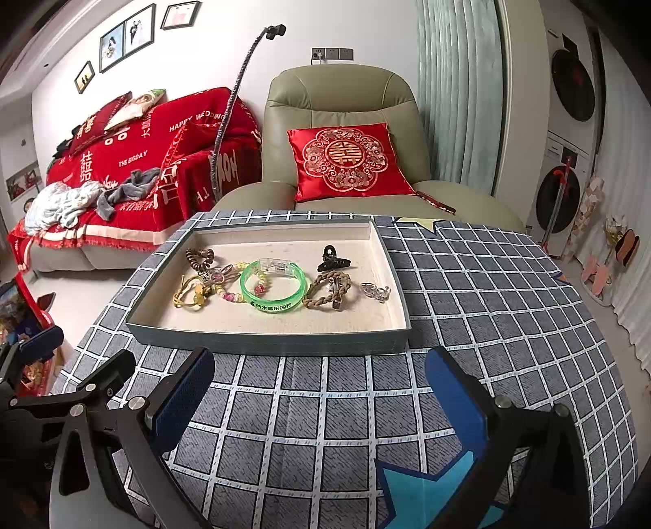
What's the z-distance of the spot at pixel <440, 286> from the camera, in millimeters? 293 millimeters
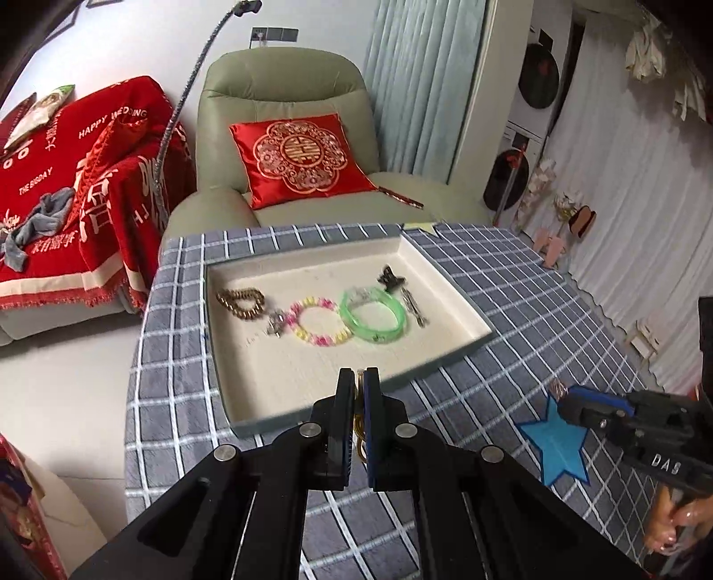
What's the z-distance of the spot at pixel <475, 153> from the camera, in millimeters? 1022 millimeters
